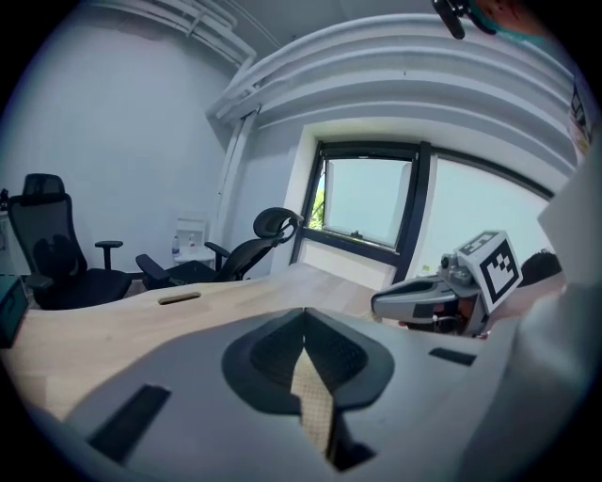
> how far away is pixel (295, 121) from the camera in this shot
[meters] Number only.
1.067
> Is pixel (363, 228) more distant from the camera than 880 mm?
yep
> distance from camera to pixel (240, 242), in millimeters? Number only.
1422
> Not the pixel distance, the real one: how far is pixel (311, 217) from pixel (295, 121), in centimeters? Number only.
93.5
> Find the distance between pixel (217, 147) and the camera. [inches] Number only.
54.8
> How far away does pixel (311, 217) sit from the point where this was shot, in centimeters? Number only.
143.0
